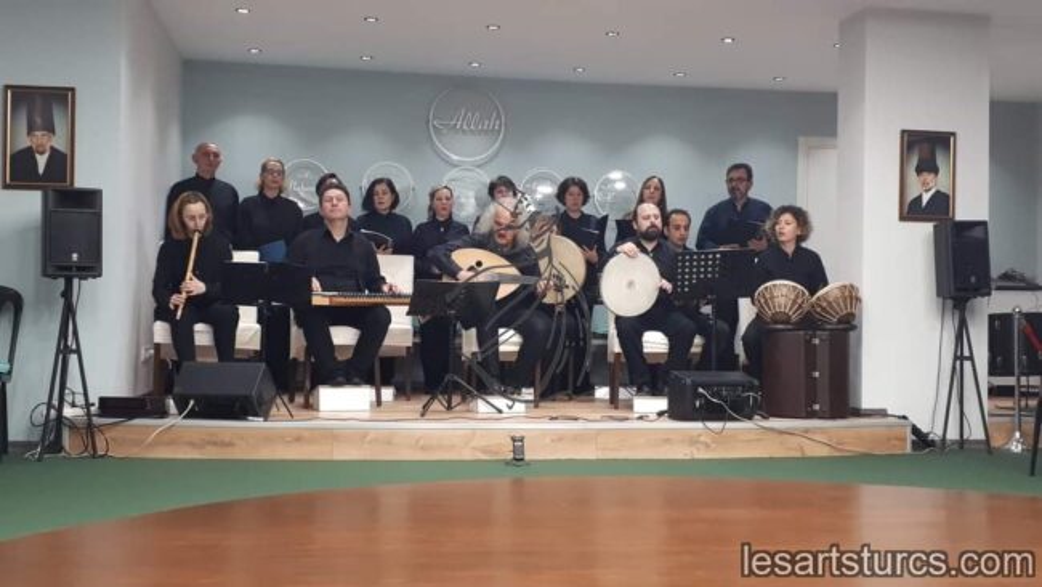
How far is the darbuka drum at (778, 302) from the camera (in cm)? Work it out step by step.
Opposite edges: (751, 299), (811, 299)
Physical span ≈ 37.5 cm
Apparent span = 811 - 751 = 60 px
Focal length ≈ 1050 px
Depth = focal length * physical span / apparent span = 1050 * 37.5 / 60 = 656.2 cm
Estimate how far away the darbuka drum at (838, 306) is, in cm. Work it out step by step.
Opposite edges: (810, 302), (861, 302)
Physical span ≈ 32.3 cm
Apparent span = 861 - 810 = 51 px
Depth = focal length * physical span / apparent span = 1050 * 32.3 / 51 = 665.0 cm
